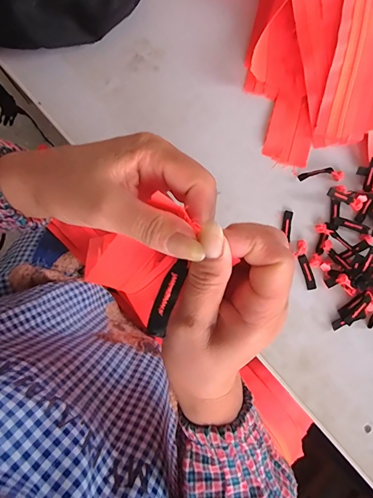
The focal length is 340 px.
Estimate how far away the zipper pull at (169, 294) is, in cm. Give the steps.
Edges: (180, 260), (152, 337)
Real span ≈ 4.7 cm
Span in the image = √((180 - 152)² + (337 - 260)²) = 82 px
Depth = focal length × real span / span in the image = 340 × 4.7 / 82 = 19.5 cm
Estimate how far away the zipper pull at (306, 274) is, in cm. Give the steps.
Edges: (301, 254), (313, 289)
Real span ≈ 4.9 cm
Span in the image = √((313 - 301)² + (289 - 254)²) = 37 px
Depth = focal length × real span / span in the image = 340 × 4.9 / 37 = 45.0 cm
